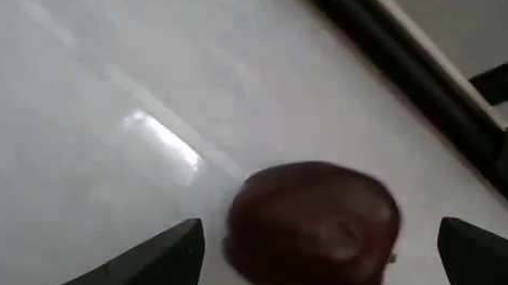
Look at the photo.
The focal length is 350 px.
If the end effector travels 2 centimeters straight along where it's pointed, does it stop short of the dark purple eggplant? (yes/no)
Yes.

